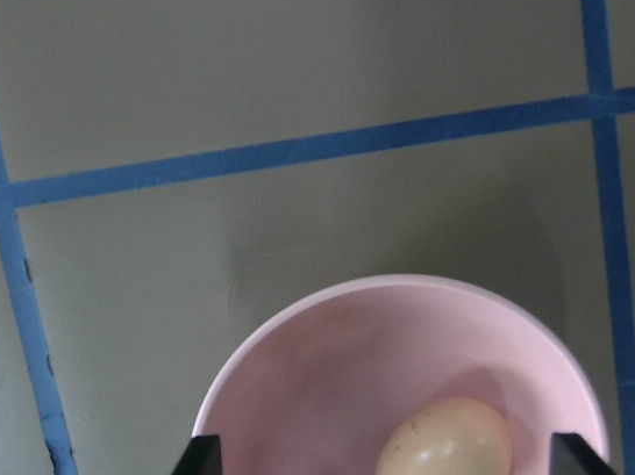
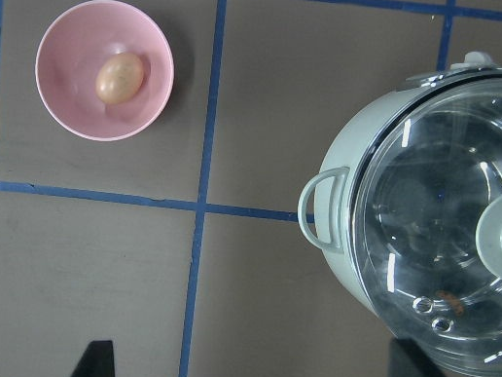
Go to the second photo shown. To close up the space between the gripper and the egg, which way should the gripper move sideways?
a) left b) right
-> a
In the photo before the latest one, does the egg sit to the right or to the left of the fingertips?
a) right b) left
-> a
